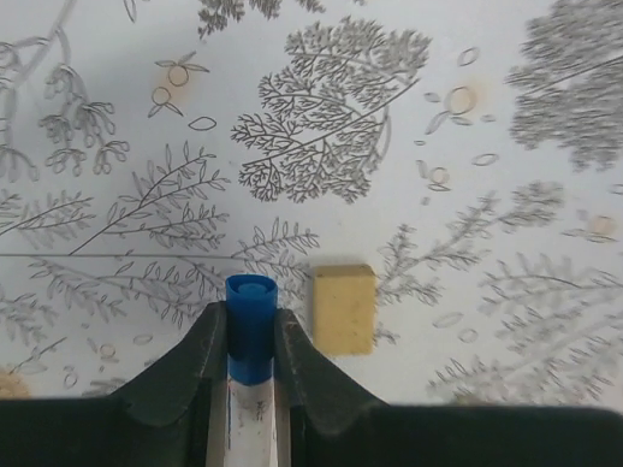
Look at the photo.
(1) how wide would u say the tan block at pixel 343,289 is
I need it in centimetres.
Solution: 2.2 centimetres
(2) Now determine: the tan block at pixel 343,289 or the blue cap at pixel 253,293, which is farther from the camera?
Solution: The tan block
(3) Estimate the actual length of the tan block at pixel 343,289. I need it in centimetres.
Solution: 3.5 centimetres
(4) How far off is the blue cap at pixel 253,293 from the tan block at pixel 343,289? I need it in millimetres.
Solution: 45 millimetres
